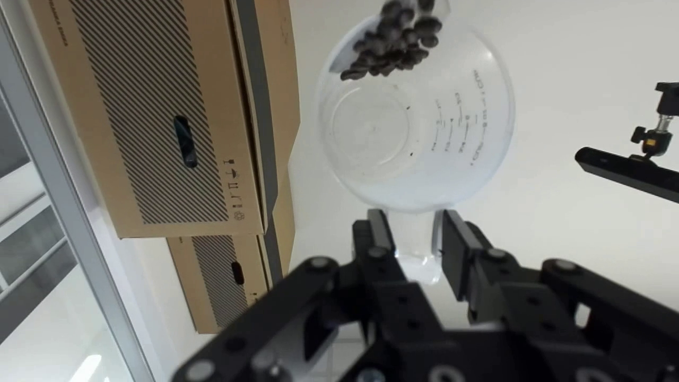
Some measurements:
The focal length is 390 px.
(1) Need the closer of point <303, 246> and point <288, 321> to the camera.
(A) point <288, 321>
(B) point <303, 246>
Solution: (A) point <288, 321>
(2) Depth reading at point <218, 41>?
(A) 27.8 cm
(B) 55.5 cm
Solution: (B) 55.5 cm
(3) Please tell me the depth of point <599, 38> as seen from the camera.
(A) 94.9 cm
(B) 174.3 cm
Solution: (A) 94.9 cm
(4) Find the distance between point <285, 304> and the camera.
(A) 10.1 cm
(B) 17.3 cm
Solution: (A) 10.1 cm
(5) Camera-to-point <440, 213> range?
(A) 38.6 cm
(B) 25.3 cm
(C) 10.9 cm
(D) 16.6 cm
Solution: (D) 16.6 cm
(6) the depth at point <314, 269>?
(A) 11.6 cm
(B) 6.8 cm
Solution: (A) 11.6 cm
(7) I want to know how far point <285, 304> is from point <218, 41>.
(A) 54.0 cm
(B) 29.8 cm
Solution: (A) 54.0 cm
